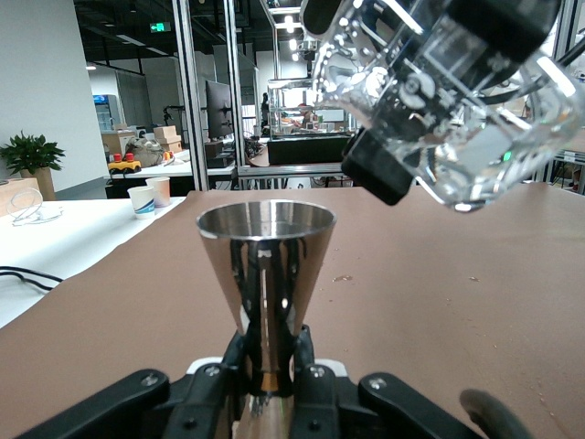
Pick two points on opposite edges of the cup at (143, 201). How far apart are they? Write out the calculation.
Real span ≈ 5.8 cm
Endpoints: (132, 203), (153, 201)
Span in the image = √((153 − 132)² + (203 − 201)²) = 21 px
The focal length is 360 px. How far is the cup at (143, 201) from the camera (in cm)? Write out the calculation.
Depth = focal length × real span ÷ span in the image = 360 × 5.8 ÷ 21 = 99.4 cm
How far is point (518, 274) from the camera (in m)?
0.558
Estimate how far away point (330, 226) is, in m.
0.120
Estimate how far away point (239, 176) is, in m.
1.790
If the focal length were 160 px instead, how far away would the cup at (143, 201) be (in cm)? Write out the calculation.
Depth = focal length × real span ÷ span in the image = 160 × 5.8 ÷ 21 = 44.2 cm
